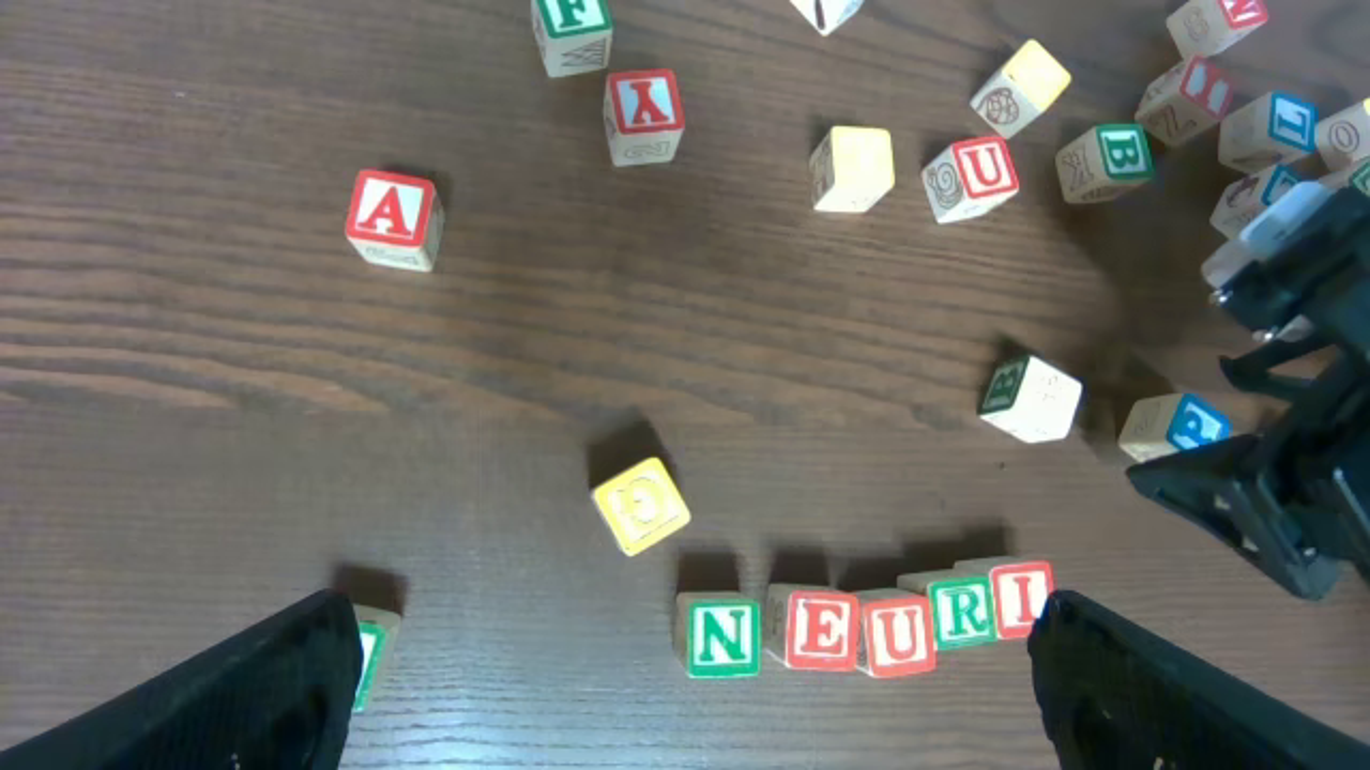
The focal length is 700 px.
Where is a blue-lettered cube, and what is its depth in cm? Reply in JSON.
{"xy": [1178, 424], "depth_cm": 33.1}
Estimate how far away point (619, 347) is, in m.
0.32
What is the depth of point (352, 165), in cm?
30.6
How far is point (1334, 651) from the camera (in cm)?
36.5
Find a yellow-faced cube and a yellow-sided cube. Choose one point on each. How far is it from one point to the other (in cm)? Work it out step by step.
Yellow-faced cube: at (1030, 82), depth ~ 34.7 cm
Yellow-sided cube: at (638, 503), depth ~ 27.8 cm
Offset across the image ~ 27.7 cm
Depth offset = 34.7 - 27.8 = 6.9 cm
Distance = sqrt(offset across the image**2 + depth offset**2) = sqrt(27.7**2 + 6.9**2) = 28.5 cm
